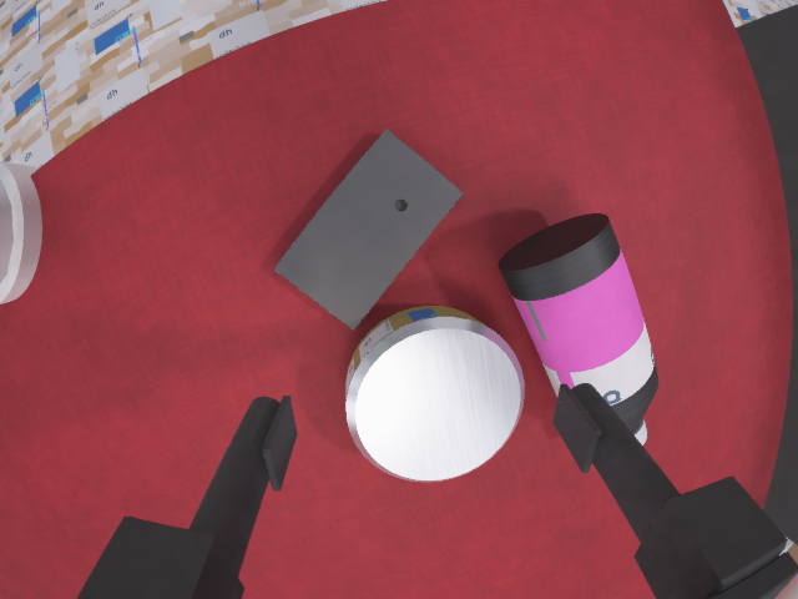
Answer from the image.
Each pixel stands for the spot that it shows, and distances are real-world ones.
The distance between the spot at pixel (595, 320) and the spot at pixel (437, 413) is 8.0 centimeters.
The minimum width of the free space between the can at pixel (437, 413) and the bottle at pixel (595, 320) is 1.2 centimeters.
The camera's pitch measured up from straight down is 12 degrees.
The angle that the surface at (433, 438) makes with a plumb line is 90 degrees.
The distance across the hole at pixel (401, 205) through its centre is 0.6 centimeters.
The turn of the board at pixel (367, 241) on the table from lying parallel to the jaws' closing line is 50 degrees.
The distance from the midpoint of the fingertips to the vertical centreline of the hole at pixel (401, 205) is 6.3 centimeters.
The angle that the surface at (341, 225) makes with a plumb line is 90 degrees.
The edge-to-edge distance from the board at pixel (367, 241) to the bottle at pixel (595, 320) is 3.4 centimeters.
